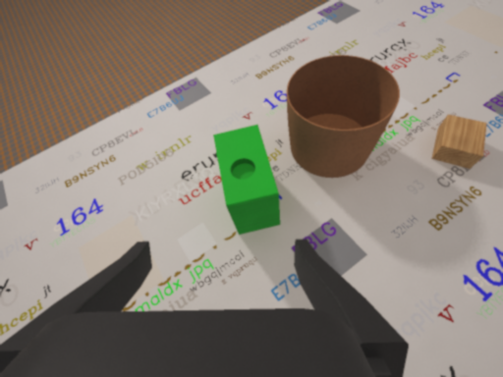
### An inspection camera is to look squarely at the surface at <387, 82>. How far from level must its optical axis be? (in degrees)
1

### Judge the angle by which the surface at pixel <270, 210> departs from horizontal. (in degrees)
90

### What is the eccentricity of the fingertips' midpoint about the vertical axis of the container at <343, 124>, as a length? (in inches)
5.9

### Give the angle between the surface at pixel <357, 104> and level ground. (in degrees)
86

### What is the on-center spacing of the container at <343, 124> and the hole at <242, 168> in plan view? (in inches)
3.8

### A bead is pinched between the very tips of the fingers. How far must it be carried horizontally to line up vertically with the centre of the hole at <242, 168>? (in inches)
2.6

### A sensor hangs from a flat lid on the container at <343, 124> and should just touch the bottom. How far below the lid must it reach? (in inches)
2.5

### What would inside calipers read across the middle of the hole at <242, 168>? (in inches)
0.7

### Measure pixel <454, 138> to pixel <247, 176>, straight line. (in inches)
7.1

